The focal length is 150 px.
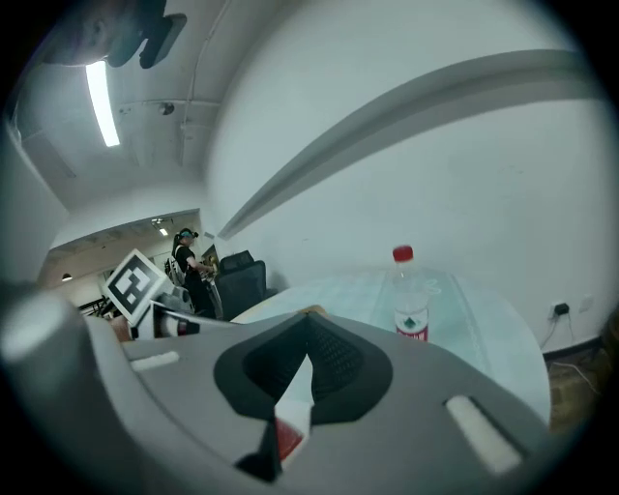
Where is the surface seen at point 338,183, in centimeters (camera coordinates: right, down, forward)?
(17.1, -37.1, 82.3)

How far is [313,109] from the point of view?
60.3cm

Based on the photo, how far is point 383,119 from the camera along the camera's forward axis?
536 millimetres

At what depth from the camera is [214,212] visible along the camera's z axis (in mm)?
2343

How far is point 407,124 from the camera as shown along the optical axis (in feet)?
1.562

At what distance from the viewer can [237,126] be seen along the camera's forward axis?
1.140 meters

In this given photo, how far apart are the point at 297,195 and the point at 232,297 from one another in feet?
3.770

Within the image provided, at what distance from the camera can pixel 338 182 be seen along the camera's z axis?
81.6 cm

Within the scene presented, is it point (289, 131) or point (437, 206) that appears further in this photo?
point (289, 131)

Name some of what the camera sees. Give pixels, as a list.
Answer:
- meat [287, 440]

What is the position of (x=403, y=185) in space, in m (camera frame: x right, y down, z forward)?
(0.442, -0.283, 0.586)

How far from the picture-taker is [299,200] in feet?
3.528

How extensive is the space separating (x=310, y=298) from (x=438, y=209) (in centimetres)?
70.6

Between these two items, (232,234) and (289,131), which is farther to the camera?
(232,234)

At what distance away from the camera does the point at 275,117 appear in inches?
31.13

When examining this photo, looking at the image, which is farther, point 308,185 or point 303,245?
point 303,245

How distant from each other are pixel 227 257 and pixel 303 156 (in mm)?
1180

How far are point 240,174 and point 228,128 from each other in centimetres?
67.3
